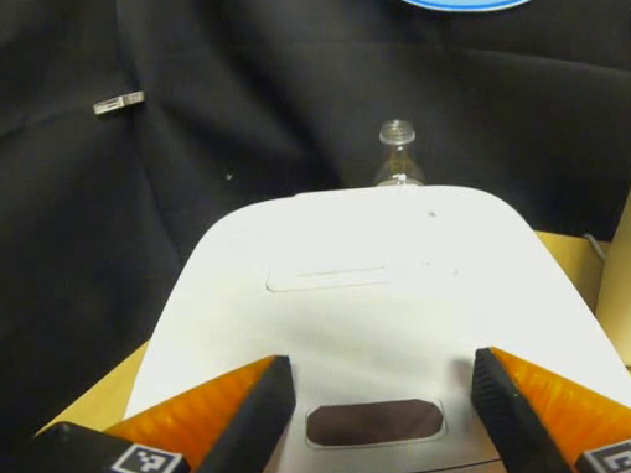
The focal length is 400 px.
In terms of distance to the camera, which is greater: point (611, 94) or point (65, 31)? Reply in plain English. -> That would be point (65, 31).
Guess how far the small bottle located at (394, 159) is from the lens. Reply in plain English. -> Roughly 415 millimetres.
depth of point (272, 187)
Reply in plain English. -> Estimated at 748 millimetres.
For this image, determine the depth of point (508, 320). Reply in plain English. -> Close to 178 millimetres.
Is point (134, 360) or is point (272, 146) the farther one from the camera? Reply in plain English. -> The farther one is point (272, 146).
How far are the small bottle located at (394, 159) and point (508, 320) from each other? Reply in plain English. -> Straight line: 278 millimetres.
So how far is point (272, 146) from point (134, 360)? Reply in plain English. -> They're about 465 millimetres apart.
